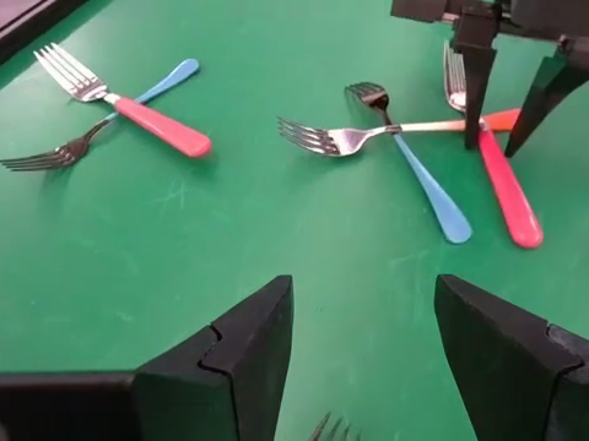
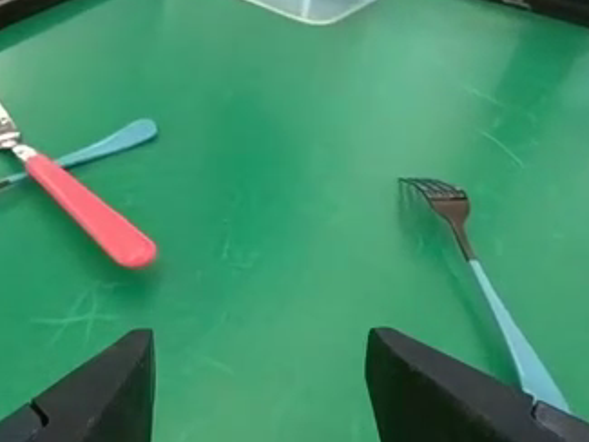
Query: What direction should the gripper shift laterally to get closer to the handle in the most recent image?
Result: left
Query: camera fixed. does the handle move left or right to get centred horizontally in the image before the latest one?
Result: left
